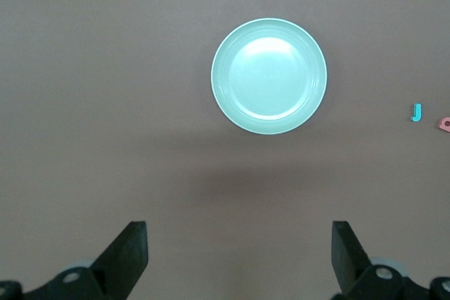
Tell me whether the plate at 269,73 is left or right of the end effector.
right

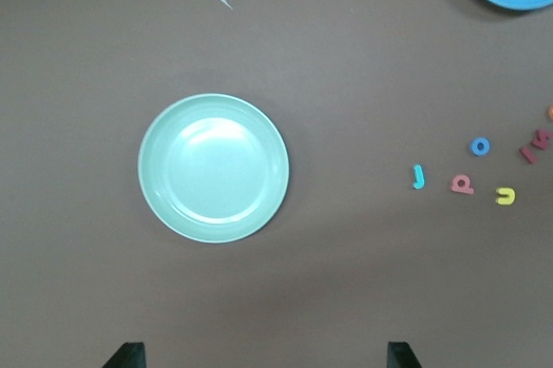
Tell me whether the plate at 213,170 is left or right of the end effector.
left

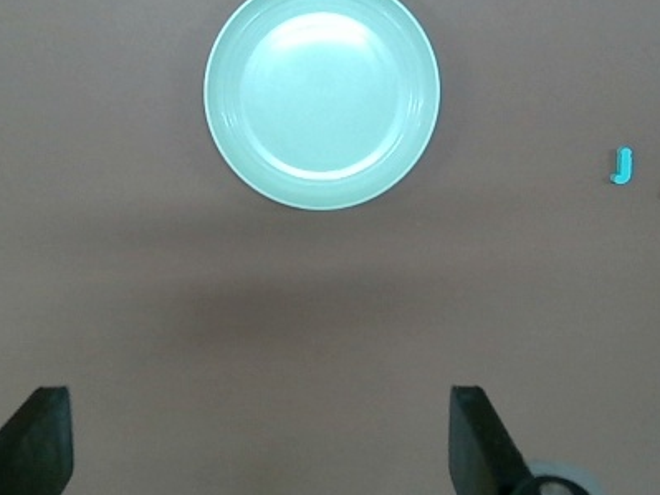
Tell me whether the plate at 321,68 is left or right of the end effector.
right

